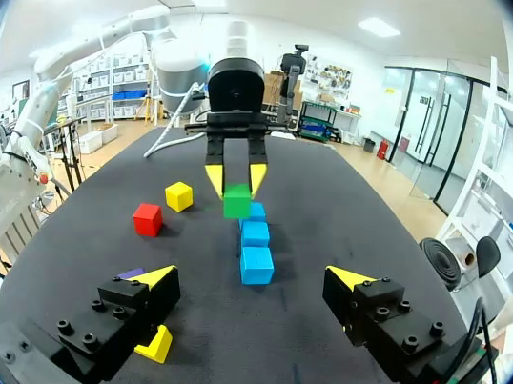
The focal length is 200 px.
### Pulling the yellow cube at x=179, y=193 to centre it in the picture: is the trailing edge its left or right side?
Left

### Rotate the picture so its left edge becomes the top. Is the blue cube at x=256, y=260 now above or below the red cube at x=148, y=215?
Below

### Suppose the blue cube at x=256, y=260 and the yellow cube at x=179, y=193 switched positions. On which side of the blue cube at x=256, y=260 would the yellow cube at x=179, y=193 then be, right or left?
Right

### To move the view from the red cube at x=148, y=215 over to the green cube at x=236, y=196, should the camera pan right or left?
Right

